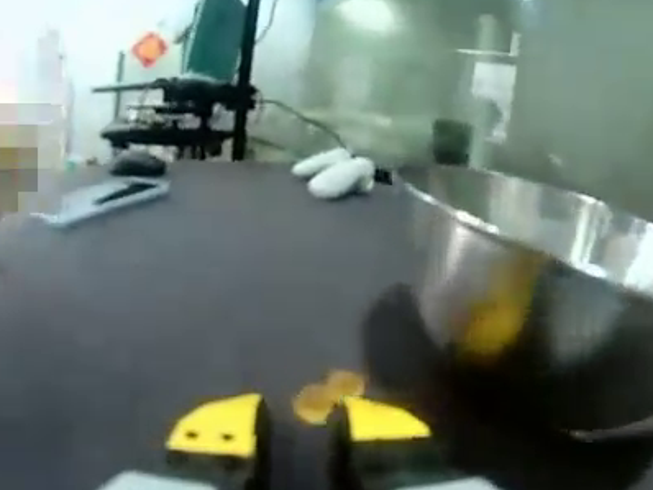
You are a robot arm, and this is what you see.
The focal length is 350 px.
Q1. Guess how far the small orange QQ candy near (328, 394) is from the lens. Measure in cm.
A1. ~13.3 cm

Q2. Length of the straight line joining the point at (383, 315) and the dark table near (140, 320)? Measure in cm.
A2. ~13.7 cm

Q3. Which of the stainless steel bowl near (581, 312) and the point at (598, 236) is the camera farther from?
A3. the point at (598, 236)

